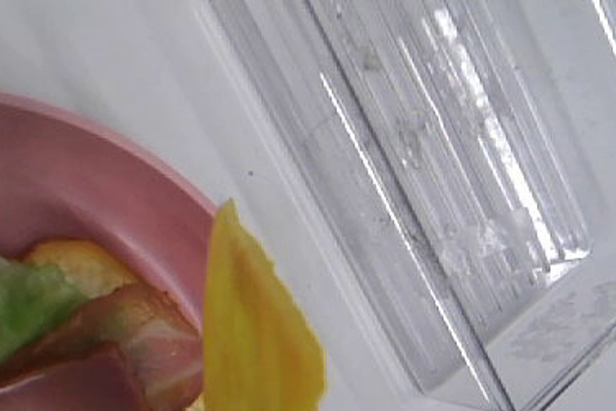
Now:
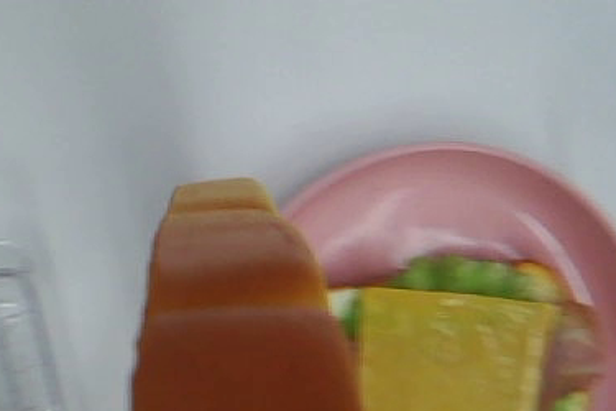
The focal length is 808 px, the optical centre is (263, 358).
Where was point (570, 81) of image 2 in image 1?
out of view
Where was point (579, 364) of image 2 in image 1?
[173, 370]
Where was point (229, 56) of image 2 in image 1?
out of view
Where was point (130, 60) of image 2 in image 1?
out of view
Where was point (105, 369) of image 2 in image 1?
out of view
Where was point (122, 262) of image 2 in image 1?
out of view
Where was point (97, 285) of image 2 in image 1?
out of view
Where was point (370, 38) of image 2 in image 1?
out of view
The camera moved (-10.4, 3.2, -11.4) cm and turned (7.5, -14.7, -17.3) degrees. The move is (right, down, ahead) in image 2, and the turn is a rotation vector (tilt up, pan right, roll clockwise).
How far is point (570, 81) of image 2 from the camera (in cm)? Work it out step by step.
In image 1: out of view, so can't triangulate
Estimated depth ≈ 38.1 cm
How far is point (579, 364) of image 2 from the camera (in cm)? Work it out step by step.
In image 1: (173, 370)
Lens distortion: small
With the camera's turn undone = (173, 370) rotated by (-7.5, 14.7, 17.3) degrees = (363, 480)
Shift in x = 363 - 579 = -216 px
Pixels from centre = 363 - 263 = 100 px
Depth = (focal length × move right - pixels from centre × move ahead) / shift = (808 × (-10.4) - 100 × (-11.4)) / (-216) = (-8403.2 - (-1140)) / (-216) = -7263.2 / (-216) = 33.6 cm
